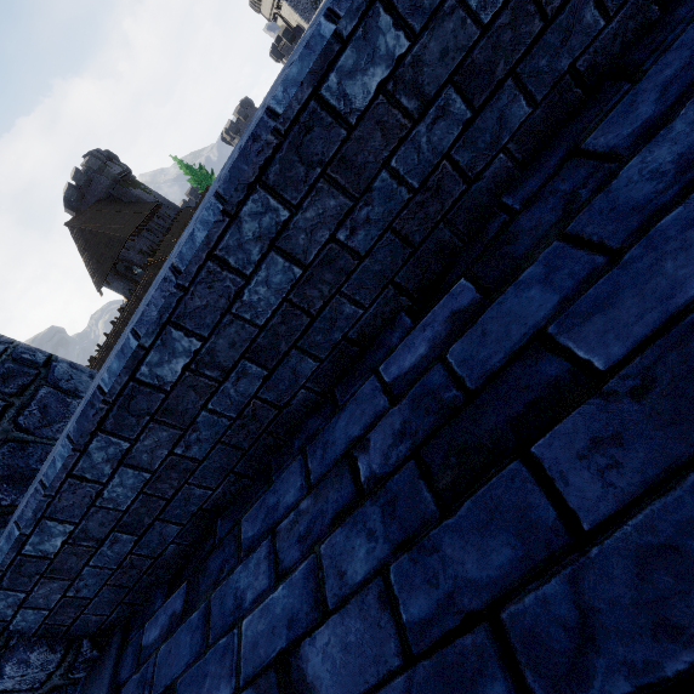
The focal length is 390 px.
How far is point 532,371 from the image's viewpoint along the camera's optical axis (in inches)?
50.1

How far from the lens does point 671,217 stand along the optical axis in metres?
1.12

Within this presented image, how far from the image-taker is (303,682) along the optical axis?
1421 millimetres

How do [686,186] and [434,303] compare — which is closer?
[686,186]

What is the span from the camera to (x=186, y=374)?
1.96m

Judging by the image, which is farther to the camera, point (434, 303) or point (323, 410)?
point (323, 410)

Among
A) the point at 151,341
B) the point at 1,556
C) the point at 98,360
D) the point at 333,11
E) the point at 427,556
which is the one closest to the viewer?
the point at 427,556

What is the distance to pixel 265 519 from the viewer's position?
2.13 meters

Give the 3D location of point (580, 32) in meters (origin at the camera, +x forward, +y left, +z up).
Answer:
(1.50, -0.91, 1.23)

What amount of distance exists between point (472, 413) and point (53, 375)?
536 centimetres

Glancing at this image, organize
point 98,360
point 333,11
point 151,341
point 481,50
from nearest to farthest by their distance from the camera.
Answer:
point 333,11, point 481,50, point 151,341, point 98,360

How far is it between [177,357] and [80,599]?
2.17m

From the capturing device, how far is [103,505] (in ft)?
7.61

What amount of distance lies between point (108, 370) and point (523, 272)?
75.7 inches

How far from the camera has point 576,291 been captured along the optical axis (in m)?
1.27

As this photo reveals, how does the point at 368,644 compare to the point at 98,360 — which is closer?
the point at 368,644

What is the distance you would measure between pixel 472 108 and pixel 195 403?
188 centimetres

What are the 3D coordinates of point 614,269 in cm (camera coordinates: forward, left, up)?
(118, -83, 24)

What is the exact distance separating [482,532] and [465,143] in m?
1.50

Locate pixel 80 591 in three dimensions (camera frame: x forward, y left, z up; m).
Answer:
(2.70, 1.82, -1.67)

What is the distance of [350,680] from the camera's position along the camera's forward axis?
4.16ft

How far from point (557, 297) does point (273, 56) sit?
74.3m

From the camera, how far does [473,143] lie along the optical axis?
1644 mm
